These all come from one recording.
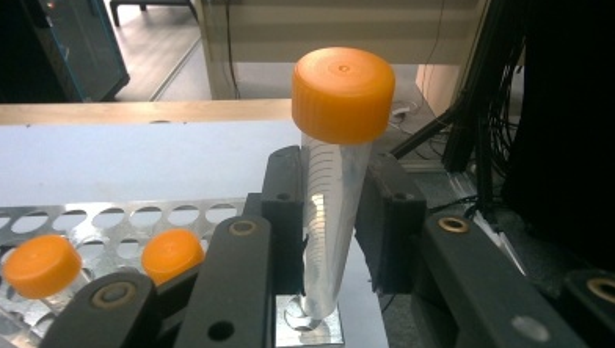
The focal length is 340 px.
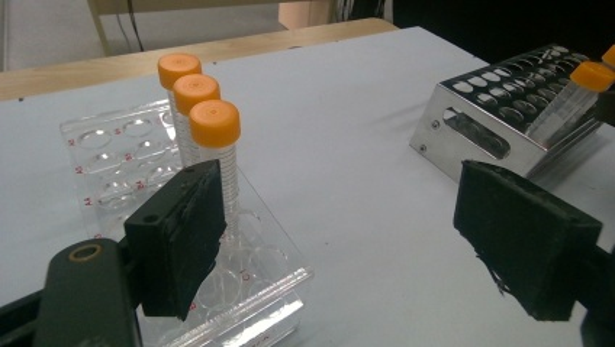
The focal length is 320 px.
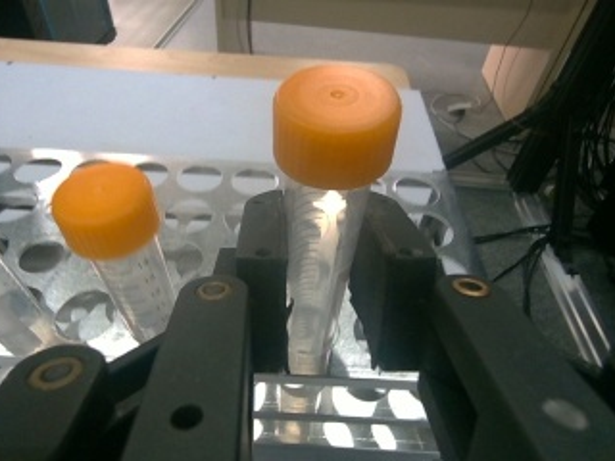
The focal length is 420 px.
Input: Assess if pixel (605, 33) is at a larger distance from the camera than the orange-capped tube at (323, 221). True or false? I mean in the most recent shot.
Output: True.
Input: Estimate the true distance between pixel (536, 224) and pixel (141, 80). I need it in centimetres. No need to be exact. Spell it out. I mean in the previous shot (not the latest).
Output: Thirty-nine centimetres.
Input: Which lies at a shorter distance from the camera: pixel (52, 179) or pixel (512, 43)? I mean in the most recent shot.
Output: Pixel (52, 179).
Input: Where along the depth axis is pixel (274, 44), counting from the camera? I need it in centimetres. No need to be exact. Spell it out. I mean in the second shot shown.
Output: Fifty-one centimetres.
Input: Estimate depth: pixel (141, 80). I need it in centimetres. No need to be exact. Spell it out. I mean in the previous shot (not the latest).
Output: Thirty-five centimetres.
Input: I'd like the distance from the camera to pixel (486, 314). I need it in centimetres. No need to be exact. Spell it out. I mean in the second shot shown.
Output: Twenty-one centimetres.
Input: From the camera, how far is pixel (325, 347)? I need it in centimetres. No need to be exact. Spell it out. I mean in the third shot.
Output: Ten centimetres.
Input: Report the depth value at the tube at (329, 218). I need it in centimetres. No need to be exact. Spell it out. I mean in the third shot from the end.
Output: Nine centimetres.
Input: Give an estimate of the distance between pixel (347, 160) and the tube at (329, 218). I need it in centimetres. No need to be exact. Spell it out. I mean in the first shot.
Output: Two centimetres.
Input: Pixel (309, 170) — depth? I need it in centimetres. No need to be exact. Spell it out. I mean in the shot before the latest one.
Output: Twenty-nine centimetres.
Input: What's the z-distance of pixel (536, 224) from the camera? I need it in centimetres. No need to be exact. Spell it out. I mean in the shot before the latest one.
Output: Seven centimetres.
